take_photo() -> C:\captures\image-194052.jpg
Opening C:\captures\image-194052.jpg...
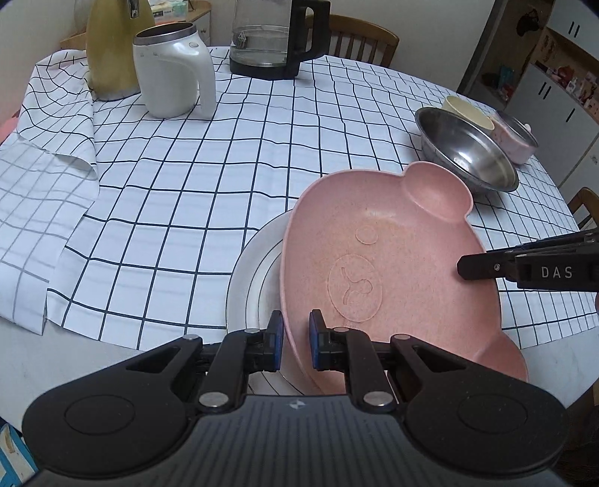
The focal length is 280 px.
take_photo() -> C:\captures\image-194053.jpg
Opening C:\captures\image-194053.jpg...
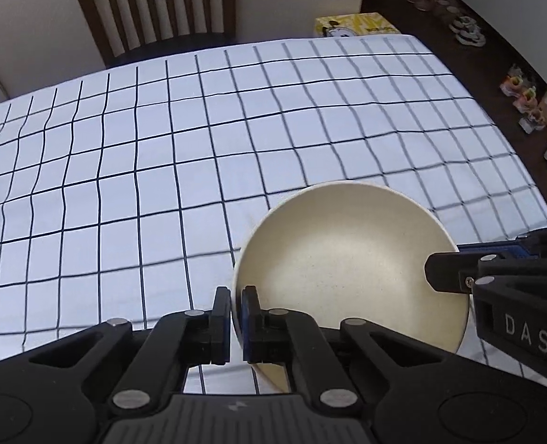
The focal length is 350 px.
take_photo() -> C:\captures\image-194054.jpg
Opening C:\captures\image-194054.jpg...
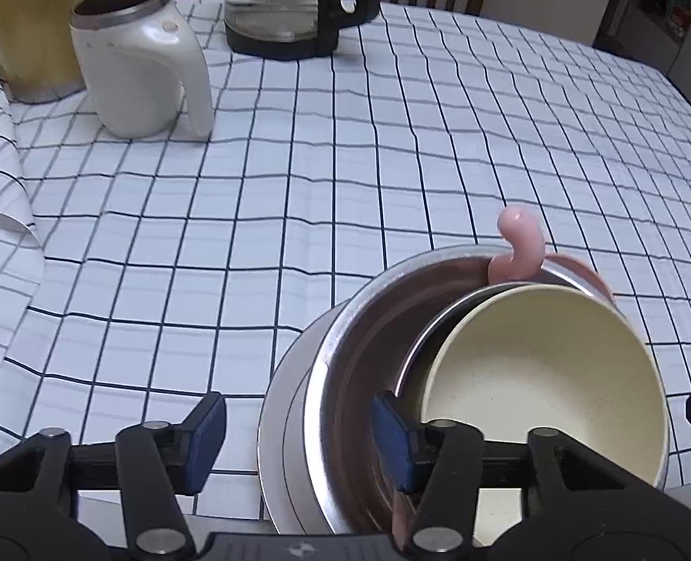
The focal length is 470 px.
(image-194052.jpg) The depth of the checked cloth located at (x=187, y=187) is 28.7 centimeters.
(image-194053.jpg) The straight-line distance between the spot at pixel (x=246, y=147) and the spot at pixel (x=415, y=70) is 27.2 centimeters.
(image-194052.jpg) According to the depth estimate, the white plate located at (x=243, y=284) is 20.6 centimeters from the camera.
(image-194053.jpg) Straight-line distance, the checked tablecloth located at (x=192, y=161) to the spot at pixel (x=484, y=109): 174.5 centimeters.
